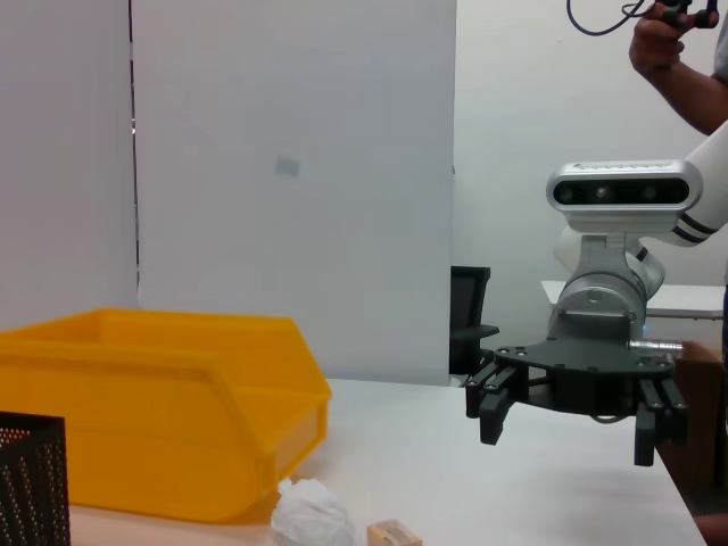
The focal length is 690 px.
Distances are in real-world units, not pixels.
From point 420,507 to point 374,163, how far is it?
447mm

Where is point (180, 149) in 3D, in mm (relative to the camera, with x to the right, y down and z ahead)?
(-219, -158, 866)

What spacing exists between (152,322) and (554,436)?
1.252 ft

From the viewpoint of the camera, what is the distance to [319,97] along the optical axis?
82.9cm

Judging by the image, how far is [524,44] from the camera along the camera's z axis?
2.723 metres

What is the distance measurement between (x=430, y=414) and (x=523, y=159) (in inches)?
88.40

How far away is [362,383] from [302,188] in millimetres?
249

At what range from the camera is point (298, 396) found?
1.827ft

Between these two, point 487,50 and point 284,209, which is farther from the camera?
point 487,50

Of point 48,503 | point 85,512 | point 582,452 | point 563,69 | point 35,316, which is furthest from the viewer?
point 563,69

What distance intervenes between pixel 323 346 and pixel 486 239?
6.855 ft

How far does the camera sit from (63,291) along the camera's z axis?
749mm

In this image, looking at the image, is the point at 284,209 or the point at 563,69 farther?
the point at 563,69

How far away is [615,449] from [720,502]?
1.677 metres

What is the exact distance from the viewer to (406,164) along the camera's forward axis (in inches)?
32.33

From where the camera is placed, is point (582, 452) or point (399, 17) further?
point (399, 17)

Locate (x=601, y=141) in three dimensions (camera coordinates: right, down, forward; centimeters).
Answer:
(95.7, -52.7, 273.1)

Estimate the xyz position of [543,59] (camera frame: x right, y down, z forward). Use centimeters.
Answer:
(72.7, -84.4, 272.0)

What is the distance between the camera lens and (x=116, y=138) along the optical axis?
838 mm

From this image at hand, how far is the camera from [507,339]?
2.898 meters

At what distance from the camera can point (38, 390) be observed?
505 mm

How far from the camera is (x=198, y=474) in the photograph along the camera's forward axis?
455 mm

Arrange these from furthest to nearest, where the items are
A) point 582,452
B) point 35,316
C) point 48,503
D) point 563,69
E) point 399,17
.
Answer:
point 563,69 → point 399,17 → point 35,316 → point 582,452 → point 48,503
